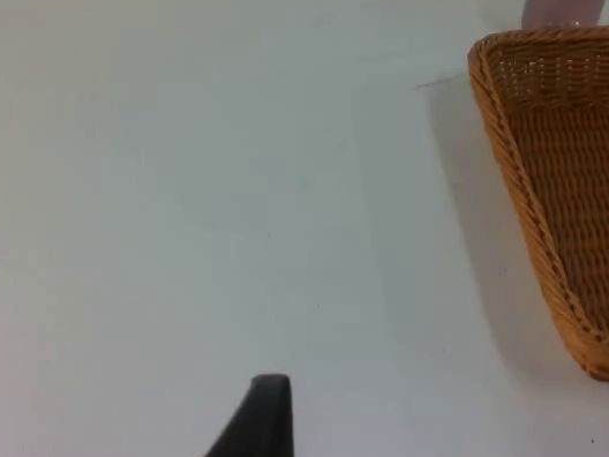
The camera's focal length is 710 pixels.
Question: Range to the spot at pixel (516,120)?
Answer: roughly 588 mm

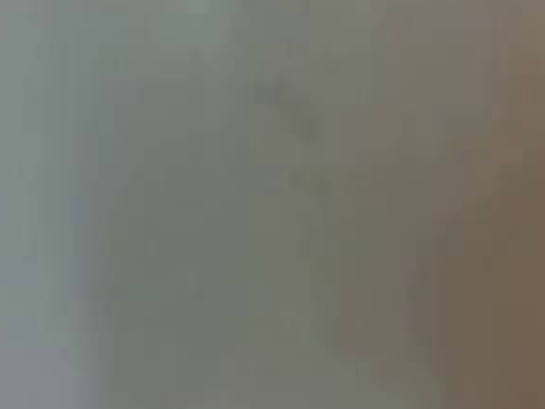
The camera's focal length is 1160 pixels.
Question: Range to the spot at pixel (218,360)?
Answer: roughly 141 mm

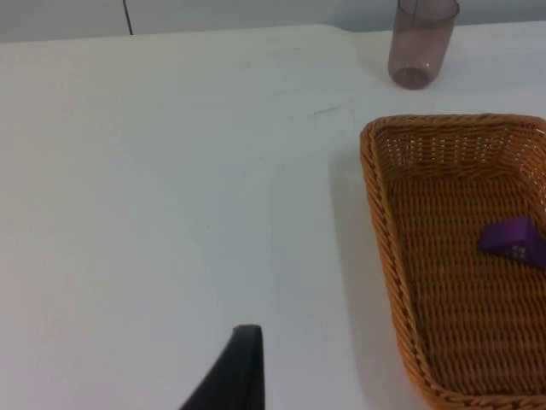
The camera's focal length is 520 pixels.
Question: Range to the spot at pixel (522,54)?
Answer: roughly 726 mm

